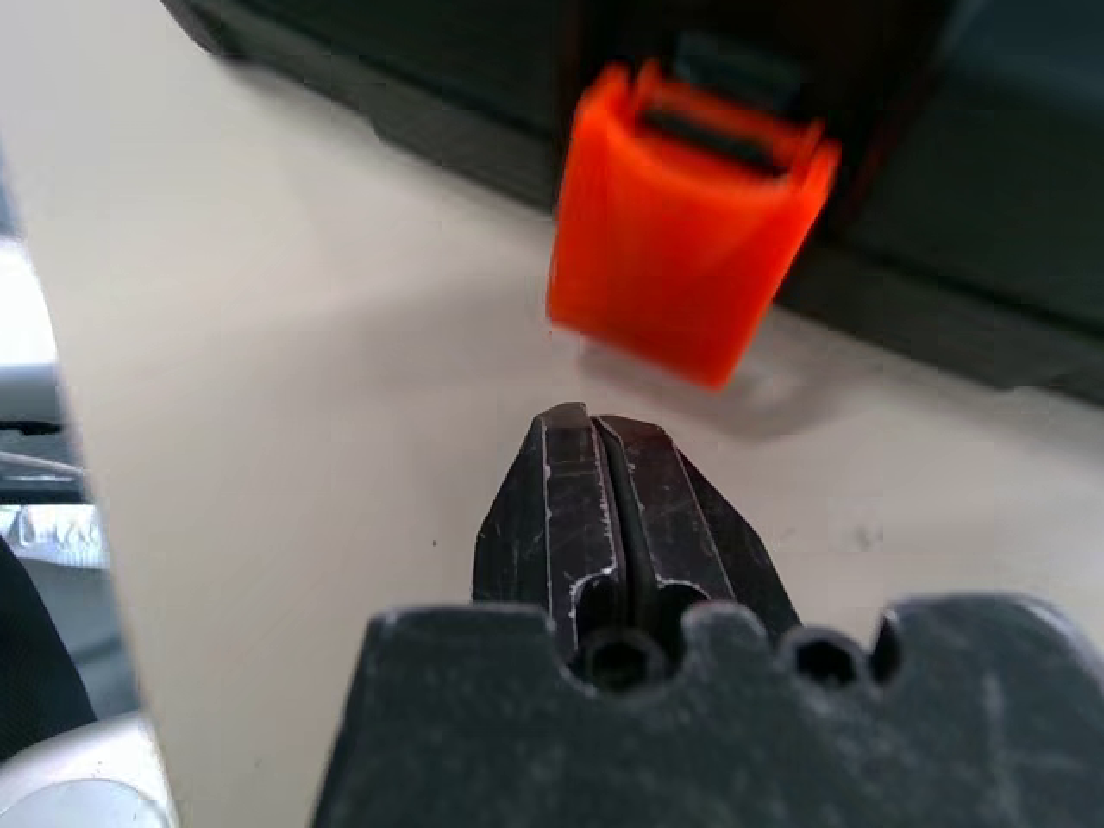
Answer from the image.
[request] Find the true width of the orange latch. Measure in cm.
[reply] 2.7
